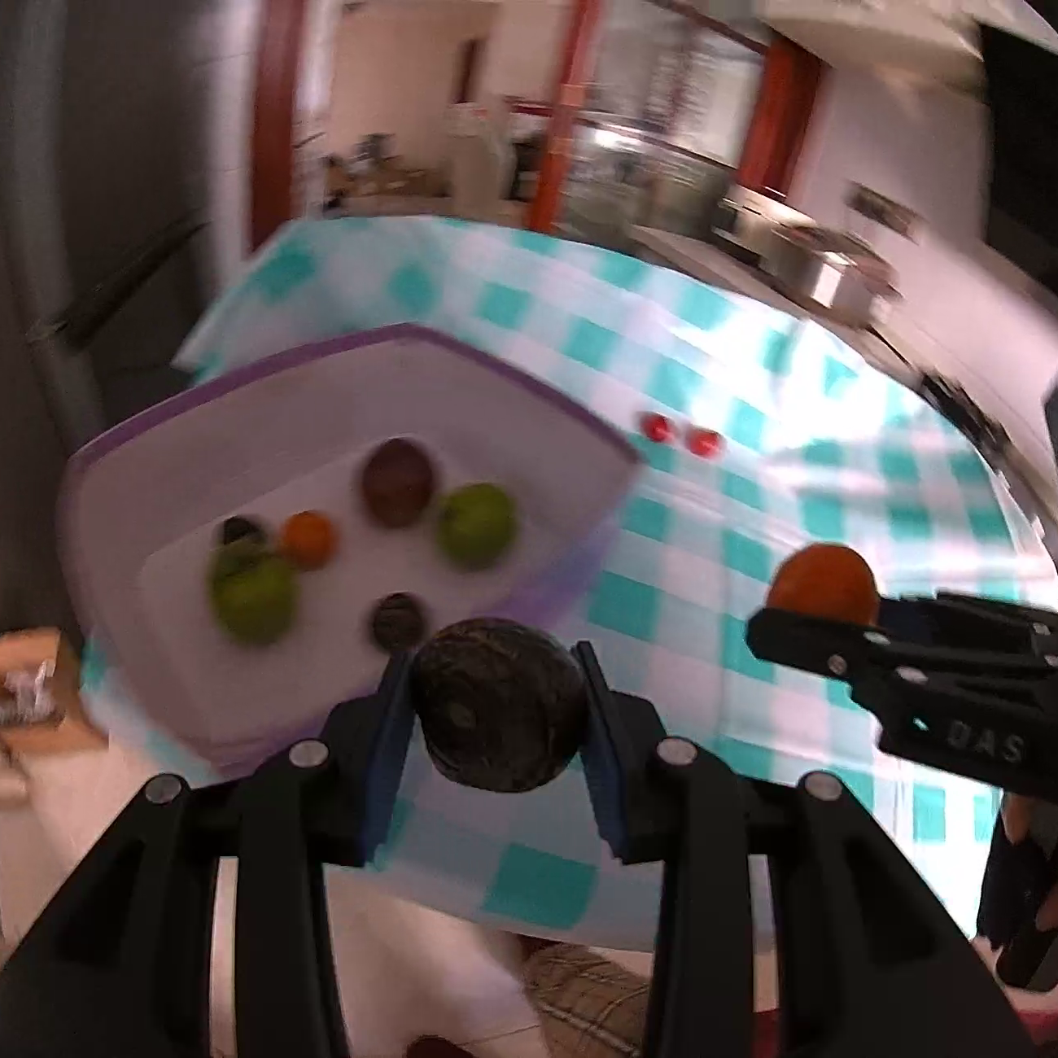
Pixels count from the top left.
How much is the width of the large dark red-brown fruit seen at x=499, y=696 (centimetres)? Approximately 3.6 centimeters
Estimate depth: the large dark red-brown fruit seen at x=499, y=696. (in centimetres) Approximately 9.4 centimeters
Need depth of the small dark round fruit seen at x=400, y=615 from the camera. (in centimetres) Approximately 32.4 centimeters
